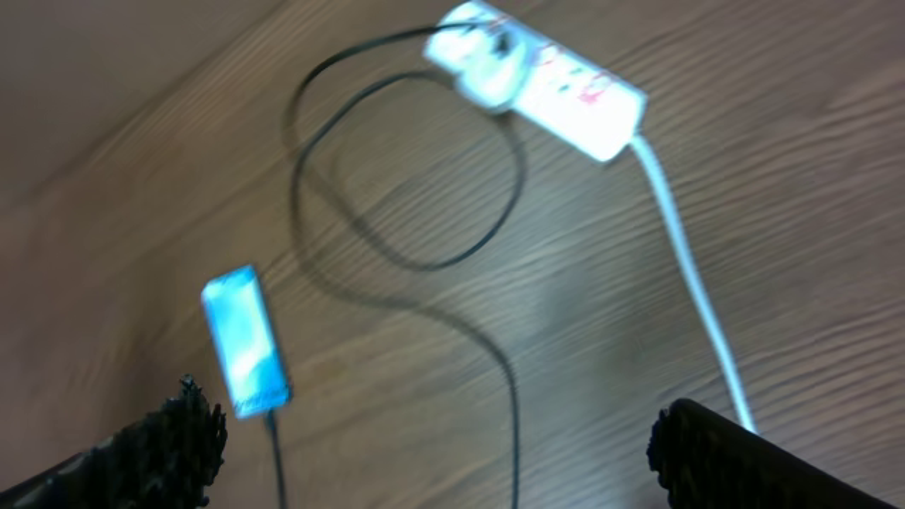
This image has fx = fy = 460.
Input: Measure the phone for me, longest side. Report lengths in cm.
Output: Probably 15.9 cm.
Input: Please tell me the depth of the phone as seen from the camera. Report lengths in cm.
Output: It's about 51.9 cm away.
